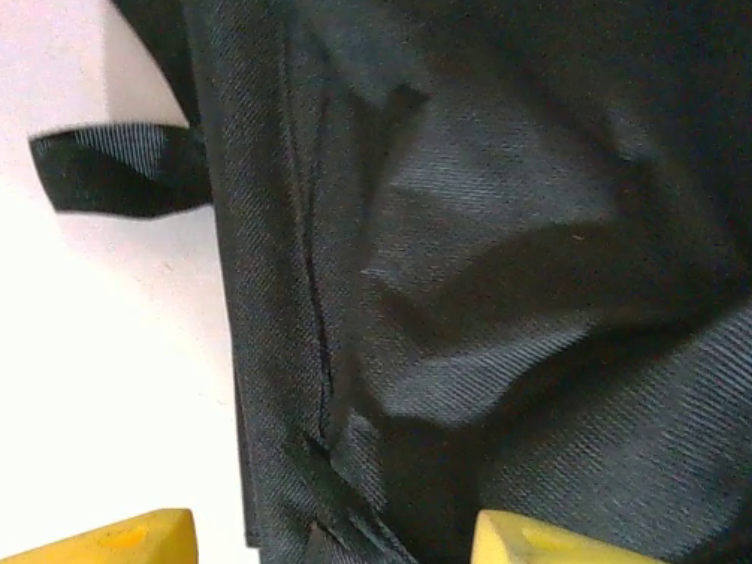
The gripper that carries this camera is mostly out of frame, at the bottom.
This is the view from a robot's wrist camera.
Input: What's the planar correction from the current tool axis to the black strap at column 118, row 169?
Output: 3 in left and 1 in up.
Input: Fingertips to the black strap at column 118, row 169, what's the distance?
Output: 6 in.
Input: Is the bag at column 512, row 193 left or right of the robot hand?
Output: Right.
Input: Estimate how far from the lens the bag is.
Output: 5 in.
